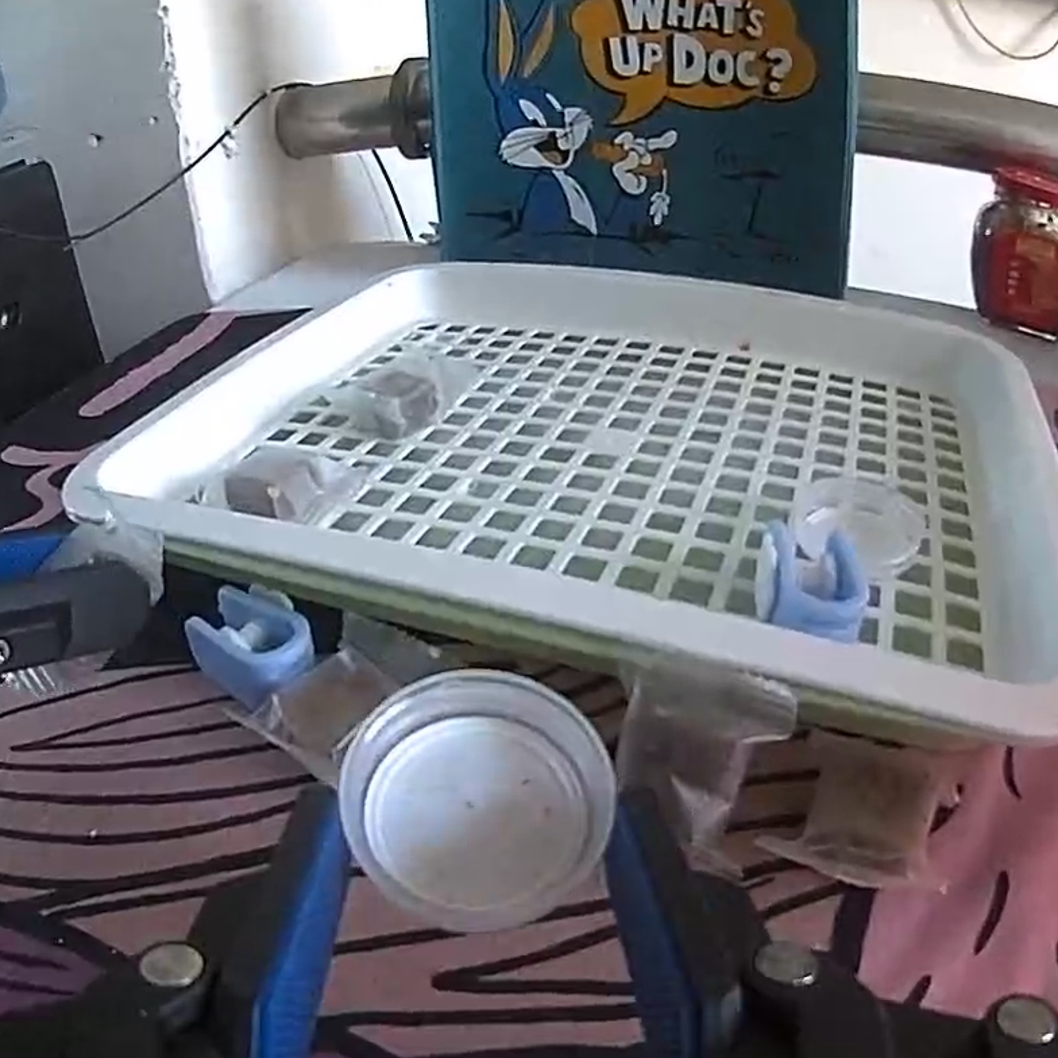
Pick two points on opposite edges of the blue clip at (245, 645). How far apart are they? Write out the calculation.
Real size ≈ 2.8 cm
Edges: (212, 678), (289, 604)
Size in pixels = √((289 − 212)² + (678 − 604)²) = 107 px
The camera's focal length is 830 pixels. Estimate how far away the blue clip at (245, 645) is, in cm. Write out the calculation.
Distance from the camera = focal length × real size ÷ size in pixels = 830 × 2.8 ÷ 107 = 21.7 cm
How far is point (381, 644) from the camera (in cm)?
20.5
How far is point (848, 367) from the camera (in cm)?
33.5
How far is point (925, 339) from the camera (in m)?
0.318
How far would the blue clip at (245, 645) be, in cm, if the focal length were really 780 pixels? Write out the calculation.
Distance from the camera = focal length × real size ÷ size in pixels = 780 × 2.8 ÷ 107 = 20.4 cm
